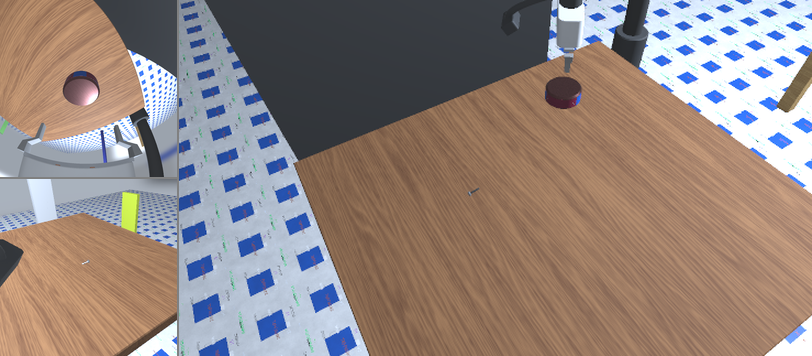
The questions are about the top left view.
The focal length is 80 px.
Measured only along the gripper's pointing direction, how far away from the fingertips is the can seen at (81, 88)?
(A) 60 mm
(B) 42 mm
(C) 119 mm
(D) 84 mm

D

